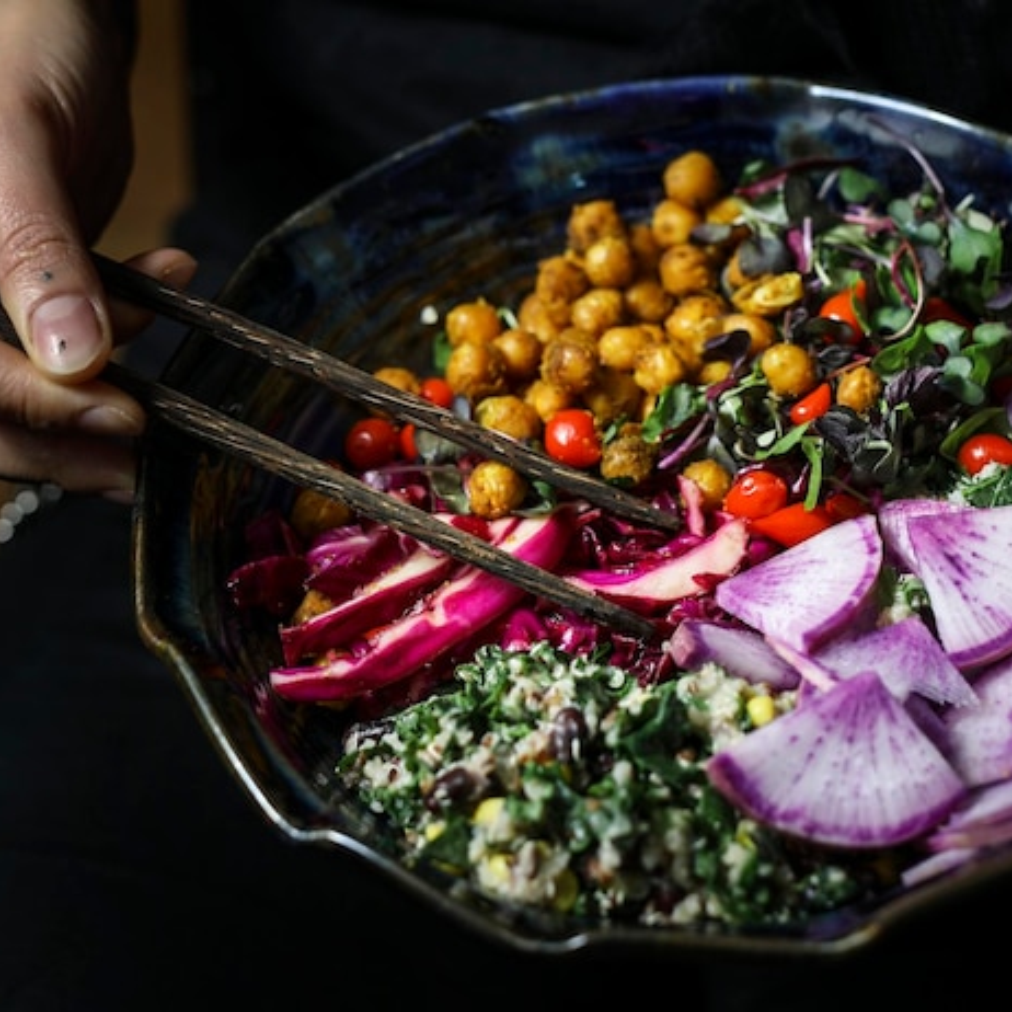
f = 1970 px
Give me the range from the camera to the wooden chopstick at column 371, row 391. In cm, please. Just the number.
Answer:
41.3
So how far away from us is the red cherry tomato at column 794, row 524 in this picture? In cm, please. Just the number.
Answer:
41.3
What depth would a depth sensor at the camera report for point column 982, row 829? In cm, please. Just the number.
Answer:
35.4
